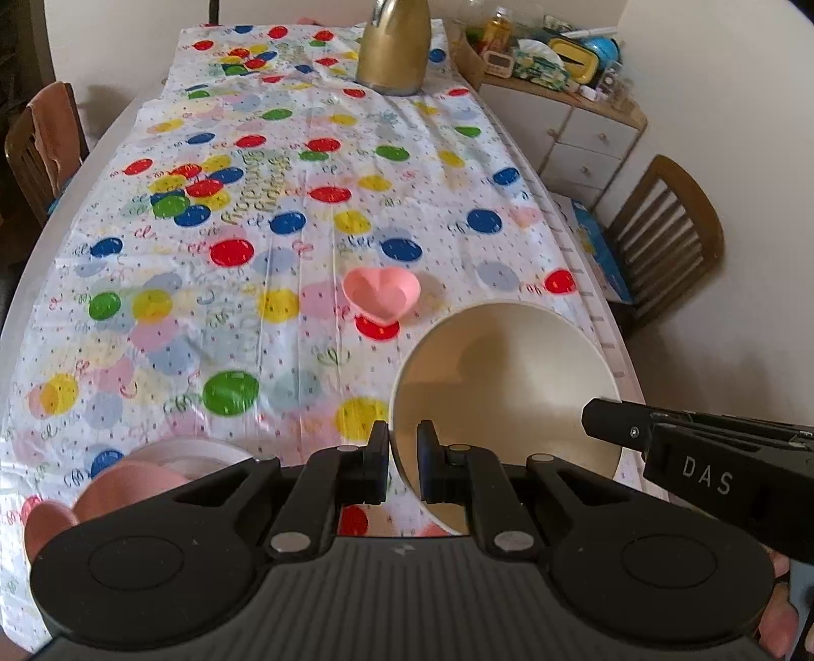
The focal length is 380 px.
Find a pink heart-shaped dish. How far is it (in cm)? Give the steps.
Position in the image: (382, 295)
Edge pixels: (359, 312), (402, 267)
Size in pixels = sqrt((402 - 359)**2 + (312 - 267)**2) = 62 px
Real size ~ 6.5 cm
Distance from the camera = focal length * real size / size in pixels = 380 * 6.5 / 62 = 39.8 cm
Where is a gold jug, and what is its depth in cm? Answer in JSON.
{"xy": [394, 49], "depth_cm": 55.7}
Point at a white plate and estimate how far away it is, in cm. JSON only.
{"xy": [202, 452], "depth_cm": 24.9}
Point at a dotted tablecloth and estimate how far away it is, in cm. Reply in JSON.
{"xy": [285, 168], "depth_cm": 46.6}
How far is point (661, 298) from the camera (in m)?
0.836
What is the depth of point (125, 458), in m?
0.220
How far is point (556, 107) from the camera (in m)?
0.824
